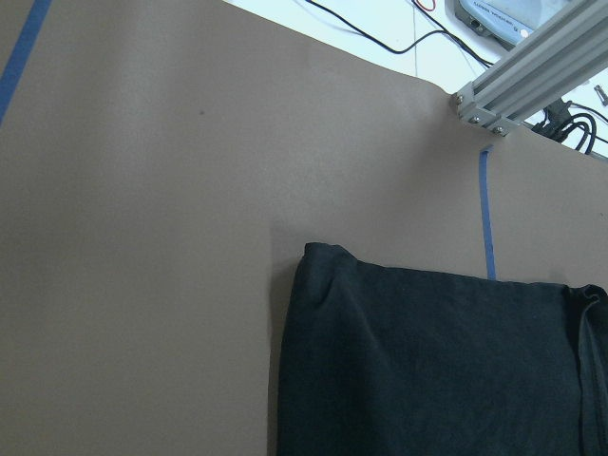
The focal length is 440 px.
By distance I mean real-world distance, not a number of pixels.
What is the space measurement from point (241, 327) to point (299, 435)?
76 millimetres

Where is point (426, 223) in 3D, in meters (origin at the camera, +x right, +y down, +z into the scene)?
(0.107, -0.006, 0.388)

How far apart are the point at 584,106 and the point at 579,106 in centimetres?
2.0

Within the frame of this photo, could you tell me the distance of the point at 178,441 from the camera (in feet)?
0.822

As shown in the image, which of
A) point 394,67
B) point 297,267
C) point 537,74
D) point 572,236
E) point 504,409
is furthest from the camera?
point 394,67

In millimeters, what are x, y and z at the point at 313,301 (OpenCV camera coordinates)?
(6, 47, 295)

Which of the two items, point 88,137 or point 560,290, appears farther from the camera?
point 560,290

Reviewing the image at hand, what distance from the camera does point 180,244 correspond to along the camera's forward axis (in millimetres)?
289

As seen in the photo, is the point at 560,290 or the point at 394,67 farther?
the point at 394,67

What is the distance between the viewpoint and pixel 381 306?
0.333m

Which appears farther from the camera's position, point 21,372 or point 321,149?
point 321,149

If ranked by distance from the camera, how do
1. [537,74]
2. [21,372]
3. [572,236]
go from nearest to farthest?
1. [21,372]
2. [537,74]
3. [572,236]

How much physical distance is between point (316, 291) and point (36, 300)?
16.6 cm

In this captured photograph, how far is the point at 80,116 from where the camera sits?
290 mm

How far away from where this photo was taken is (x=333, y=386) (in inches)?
11.38

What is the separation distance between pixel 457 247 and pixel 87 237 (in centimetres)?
29.6

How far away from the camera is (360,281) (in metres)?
0.331

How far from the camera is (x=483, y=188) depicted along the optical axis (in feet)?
1.421

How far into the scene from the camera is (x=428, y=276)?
14.36 inches

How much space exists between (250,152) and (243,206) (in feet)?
0.149

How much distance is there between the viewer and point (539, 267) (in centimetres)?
43.2

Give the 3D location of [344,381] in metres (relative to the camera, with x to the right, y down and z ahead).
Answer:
(0.026, 0.100, 0.292)

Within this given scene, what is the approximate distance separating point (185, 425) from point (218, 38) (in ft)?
0.945
